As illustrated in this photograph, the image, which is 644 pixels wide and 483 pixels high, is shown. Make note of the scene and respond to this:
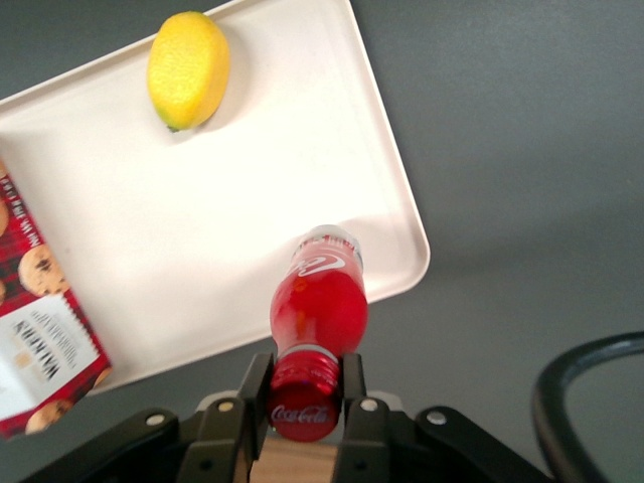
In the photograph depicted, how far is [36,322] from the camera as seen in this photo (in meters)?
0.30

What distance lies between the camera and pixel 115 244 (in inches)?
13.50

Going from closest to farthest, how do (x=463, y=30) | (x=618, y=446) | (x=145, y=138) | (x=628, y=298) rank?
(x=463, y=30) → (x=145, y=138) → (x=628, y=298) → (x=618, y=446)

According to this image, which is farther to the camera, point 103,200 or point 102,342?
point 102,342

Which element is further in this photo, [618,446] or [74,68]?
[618,446]

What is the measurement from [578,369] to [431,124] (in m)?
0.24

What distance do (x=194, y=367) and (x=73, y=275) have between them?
5.46 inches

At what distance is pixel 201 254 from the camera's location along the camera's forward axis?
13.54 inches

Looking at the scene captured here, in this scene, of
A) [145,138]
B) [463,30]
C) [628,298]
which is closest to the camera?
[463,30]

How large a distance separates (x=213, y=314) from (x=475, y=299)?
9.43 inches

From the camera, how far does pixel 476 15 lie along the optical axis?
30.1 centimetres

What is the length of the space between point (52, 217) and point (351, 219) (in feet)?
0.86

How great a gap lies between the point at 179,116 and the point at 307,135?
10.0cm

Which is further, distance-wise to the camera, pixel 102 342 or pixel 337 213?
pixel 102 342

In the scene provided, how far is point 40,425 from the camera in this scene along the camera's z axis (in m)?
0.28

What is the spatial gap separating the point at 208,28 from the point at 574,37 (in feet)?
0.92

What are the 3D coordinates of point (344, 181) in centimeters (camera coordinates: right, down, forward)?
(1.5, -5.1, 32.8)

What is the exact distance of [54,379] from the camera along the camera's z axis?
0.30 metres

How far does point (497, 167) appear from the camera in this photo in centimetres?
32.6

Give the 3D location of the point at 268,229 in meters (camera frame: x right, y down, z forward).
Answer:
(-0.051, -0.011, 0.338)

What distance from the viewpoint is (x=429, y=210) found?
33.5 centimetres

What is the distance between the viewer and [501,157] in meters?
0.32

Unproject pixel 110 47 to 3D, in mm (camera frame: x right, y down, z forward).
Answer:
(-176, -158, 312)
